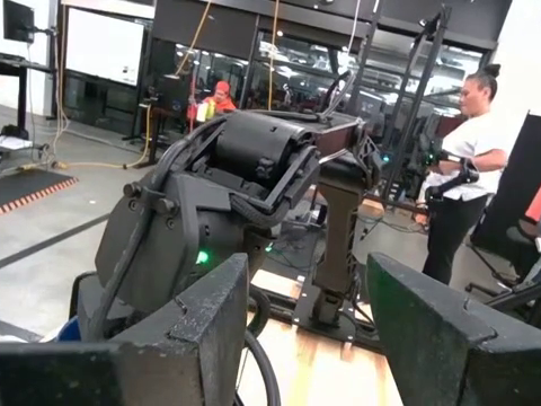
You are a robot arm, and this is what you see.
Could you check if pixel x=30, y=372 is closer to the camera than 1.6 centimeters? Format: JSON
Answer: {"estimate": false}
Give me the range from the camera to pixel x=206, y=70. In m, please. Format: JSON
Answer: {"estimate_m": 4.744}
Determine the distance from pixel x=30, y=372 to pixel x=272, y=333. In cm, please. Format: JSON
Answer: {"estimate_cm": 71.1}
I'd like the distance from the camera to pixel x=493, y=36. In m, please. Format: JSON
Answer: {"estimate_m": 4.420}
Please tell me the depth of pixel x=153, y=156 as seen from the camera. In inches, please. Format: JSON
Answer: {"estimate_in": 209.6}
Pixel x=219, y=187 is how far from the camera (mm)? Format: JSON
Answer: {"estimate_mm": 222}
